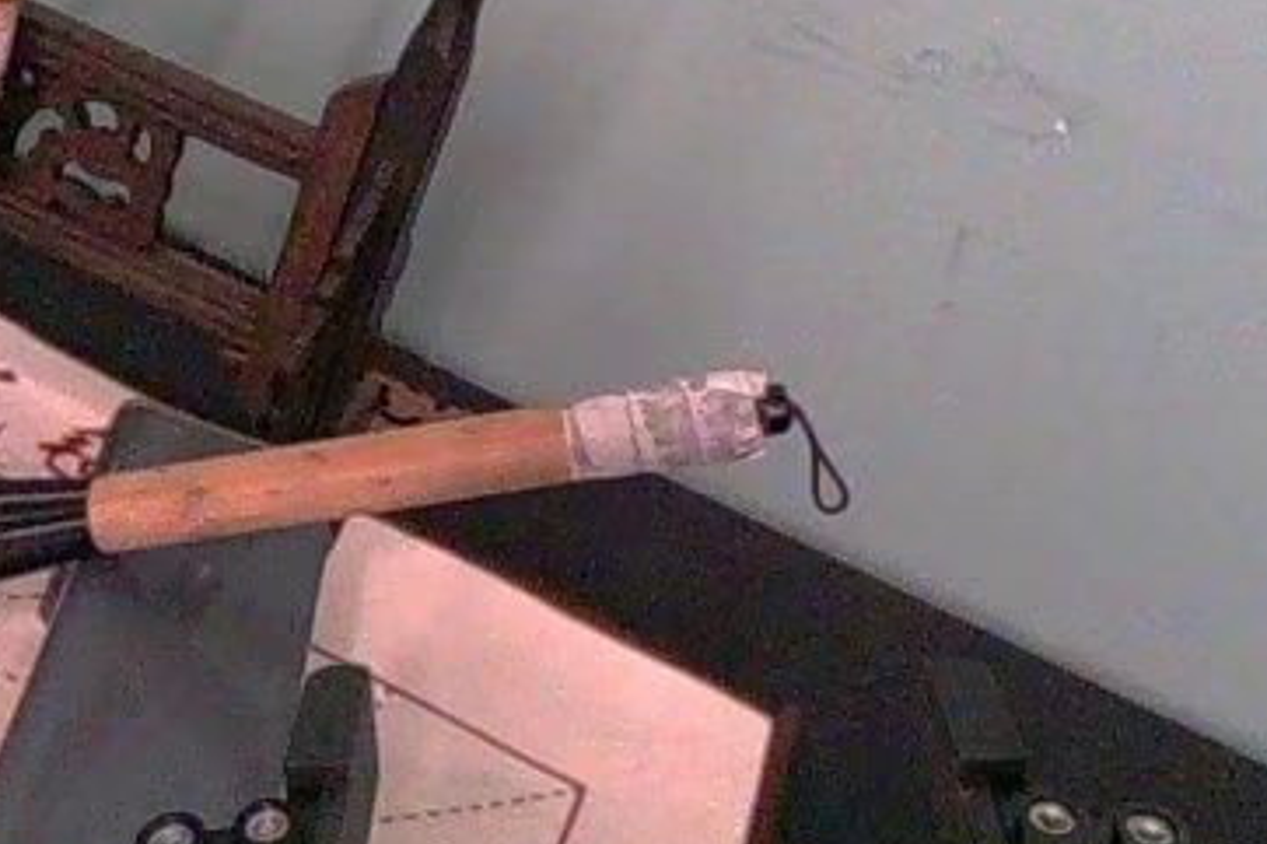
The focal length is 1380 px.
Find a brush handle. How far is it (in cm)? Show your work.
Pixel: (684, 425)
Edges: (90, 512), (758, 411)
Apparent size = √((758 - 90)² + (512 - 411)²) = 676 px
Real size ≈ 11.1 cm
Depth = focal length · real size / apparent size = 1380 · 11.1 / 676 = 22.7 cm
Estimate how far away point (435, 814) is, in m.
0.30
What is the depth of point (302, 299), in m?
0.31
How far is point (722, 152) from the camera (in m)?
0.41
